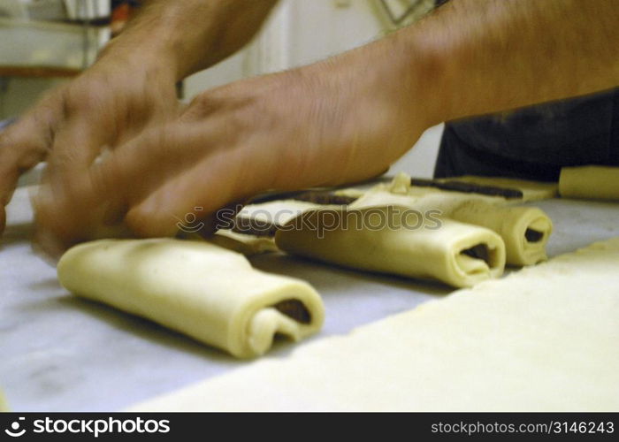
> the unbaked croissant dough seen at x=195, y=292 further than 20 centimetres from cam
Yes
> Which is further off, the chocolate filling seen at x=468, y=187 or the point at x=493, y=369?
The chocolate filling seen at x=468, y=187
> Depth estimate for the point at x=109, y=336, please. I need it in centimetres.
About 33.2 centimetres
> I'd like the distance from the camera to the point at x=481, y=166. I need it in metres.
About 0.713 metres
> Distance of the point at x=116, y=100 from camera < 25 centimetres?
No
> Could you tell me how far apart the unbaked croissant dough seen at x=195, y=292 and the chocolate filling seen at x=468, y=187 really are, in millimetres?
About 335 millimetres
